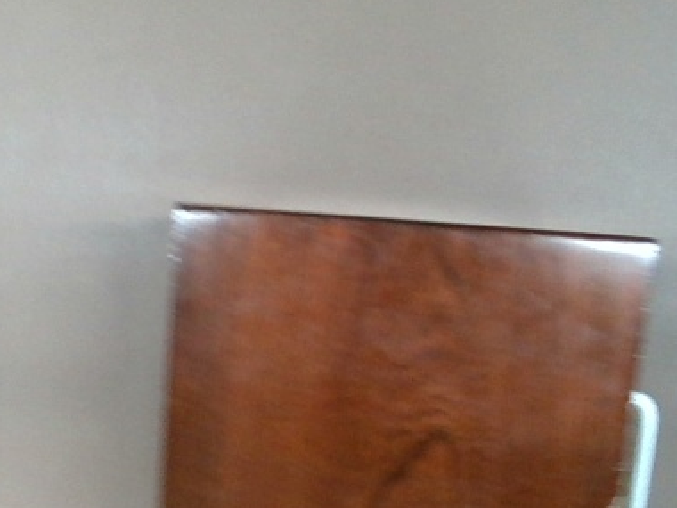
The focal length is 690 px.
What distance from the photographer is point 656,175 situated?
0.591 metres

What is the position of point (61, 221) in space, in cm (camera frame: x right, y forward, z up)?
(-24.9, 60.2, 2.9)

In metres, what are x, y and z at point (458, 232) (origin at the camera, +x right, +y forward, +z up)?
(0.063, 0.381, 0.011)

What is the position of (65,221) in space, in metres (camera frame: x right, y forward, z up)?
(-0.246, 0.601, 0.029)

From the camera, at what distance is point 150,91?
1.959ft

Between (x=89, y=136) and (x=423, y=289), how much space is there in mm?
364

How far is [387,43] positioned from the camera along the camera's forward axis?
23.34 inches

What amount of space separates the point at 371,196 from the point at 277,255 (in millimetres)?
225

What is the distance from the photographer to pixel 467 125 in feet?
1.946

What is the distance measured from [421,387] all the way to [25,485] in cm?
43.1

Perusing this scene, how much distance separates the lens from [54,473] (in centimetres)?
60.7

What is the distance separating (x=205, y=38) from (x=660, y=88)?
37.0 centimetres

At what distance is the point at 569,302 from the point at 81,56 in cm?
45.5

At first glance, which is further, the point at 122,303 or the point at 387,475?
the point at 122,303

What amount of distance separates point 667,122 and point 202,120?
0.377 m

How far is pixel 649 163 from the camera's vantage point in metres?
0.591

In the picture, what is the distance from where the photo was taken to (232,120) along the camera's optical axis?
596 millimetres

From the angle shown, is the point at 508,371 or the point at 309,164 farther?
the point at 309,164

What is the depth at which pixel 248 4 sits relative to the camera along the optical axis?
23.39 inches

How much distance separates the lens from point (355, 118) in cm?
59.5

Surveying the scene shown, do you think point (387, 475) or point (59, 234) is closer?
point (387, 475)
